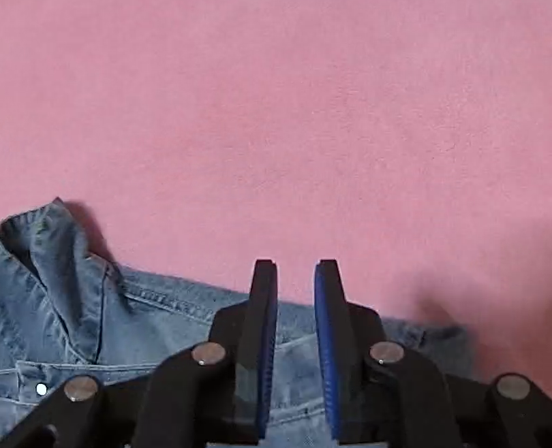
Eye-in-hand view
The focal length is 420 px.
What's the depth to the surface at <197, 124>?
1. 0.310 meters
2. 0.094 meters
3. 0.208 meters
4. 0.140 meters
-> 1.
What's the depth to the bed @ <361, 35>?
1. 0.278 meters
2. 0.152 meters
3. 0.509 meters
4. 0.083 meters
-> 1.
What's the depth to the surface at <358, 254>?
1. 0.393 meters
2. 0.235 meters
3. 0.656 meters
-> 2.
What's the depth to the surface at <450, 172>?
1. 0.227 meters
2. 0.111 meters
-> 1.
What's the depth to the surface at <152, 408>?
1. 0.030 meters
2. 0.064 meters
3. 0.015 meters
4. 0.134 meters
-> 2.
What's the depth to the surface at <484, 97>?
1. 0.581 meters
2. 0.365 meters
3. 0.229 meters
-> 3.
